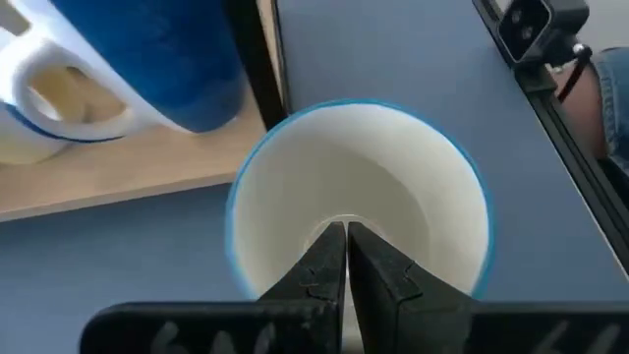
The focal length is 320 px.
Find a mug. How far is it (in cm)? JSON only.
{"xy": [352, 162], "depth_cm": 12.8}
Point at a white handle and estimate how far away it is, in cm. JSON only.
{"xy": [31, 53], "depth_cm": 11.8}
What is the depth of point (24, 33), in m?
0.125
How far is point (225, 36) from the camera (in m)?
0.145
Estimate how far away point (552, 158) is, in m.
0.204
